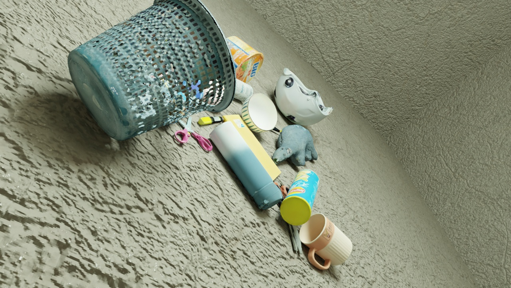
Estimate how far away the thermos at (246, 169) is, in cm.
84.4
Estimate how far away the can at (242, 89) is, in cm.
113.6
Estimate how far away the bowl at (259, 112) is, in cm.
108.8
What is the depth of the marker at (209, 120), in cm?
92.7
